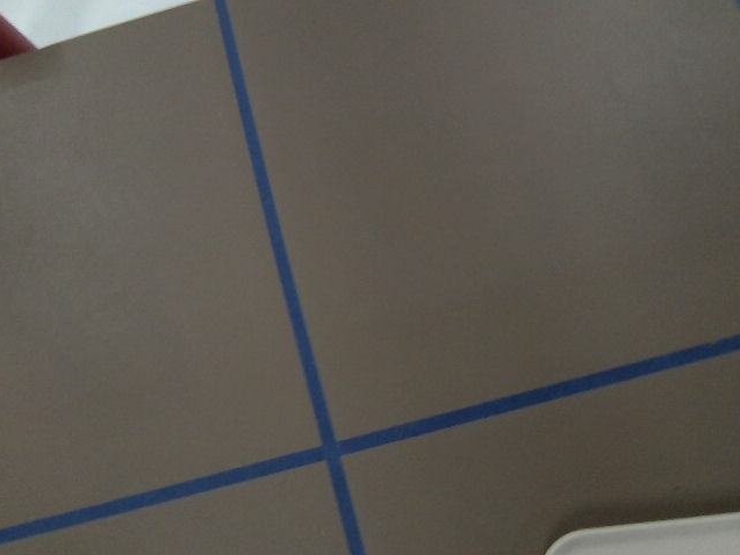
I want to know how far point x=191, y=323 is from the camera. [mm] about 404 mm
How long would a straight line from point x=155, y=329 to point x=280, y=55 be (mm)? about 245 mm
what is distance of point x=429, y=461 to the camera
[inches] about 14.2 in
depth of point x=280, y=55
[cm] about 45.2 cm
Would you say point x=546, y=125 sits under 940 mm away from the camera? yep
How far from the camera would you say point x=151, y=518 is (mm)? about 373 mm
